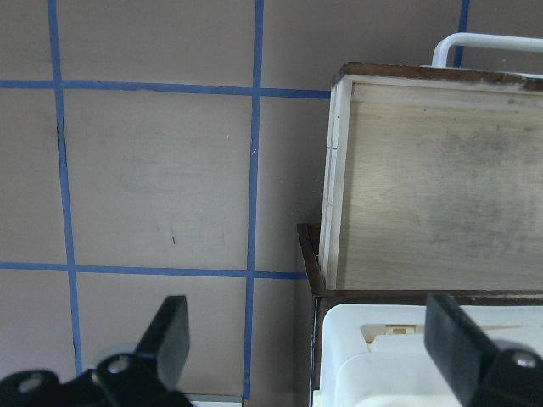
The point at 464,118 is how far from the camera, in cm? 37.3 cm
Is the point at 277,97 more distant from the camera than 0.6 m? no
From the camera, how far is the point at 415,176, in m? 0.380 m
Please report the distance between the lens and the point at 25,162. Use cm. 49.6 cm
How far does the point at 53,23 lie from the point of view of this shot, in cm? 46.0 cm
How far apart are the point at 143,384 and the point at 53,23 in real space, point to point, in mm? 504 mm
